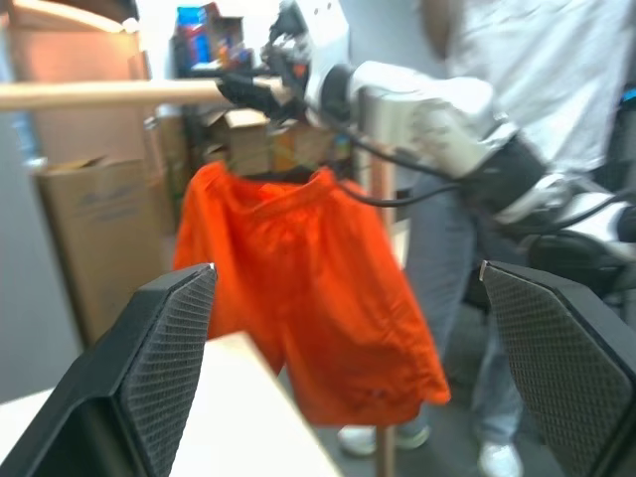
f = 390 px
### Report the depth value at pixel [80, 87]. Tell me briefly.
That's 42.5 cm.

### Checking: how far is the wooden rail at [110, 93] from my camera right now? Tell me briefly.
Looks like 42.2 cm.

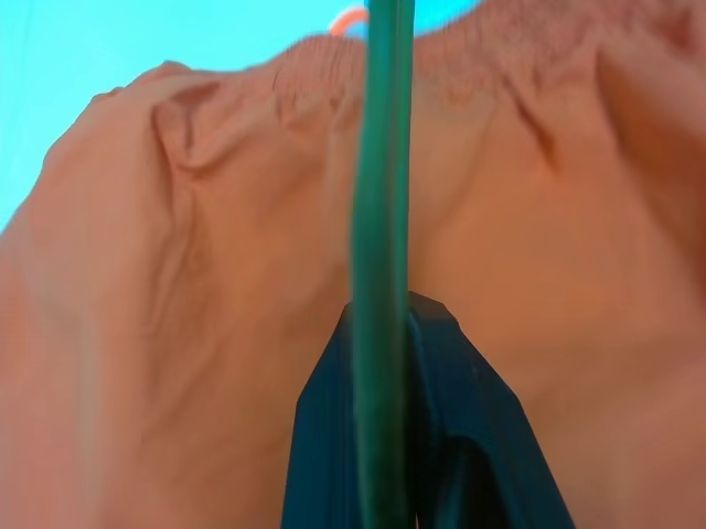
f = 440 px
### Report the depth value at pixel [560, 101]. Tell me briefly.
That's 14.2 cm.

### Checking: how far is pixel [549, 39] from my camera right now? Tell me briefly.
Looks like 15.2 cm.

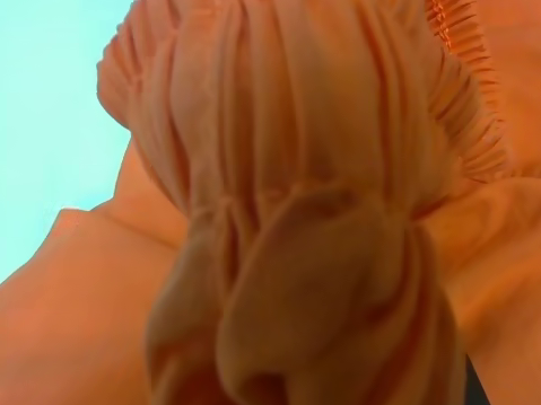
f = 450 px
### Report the depth value at the shorts at [306, 231]. Tell me briefly.
That's 7.4 cm.

### Checking: how far is pixel [249, 360] from my camera right now? Tell me briefly.
Looks like 7.2 cm.

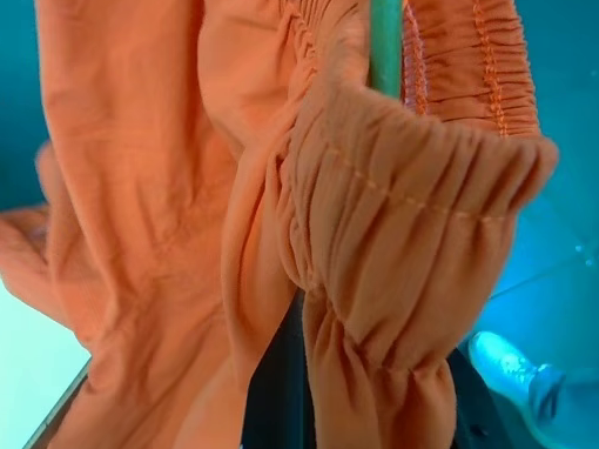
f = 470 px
### Report the depth value at pixel [394, 395]. Tell me briefly.
That's 6.2 cm.

### Checking: how far is pixel [476, 275] from my camera right now? Tell me briefly.
Looks like 6.0 cm.

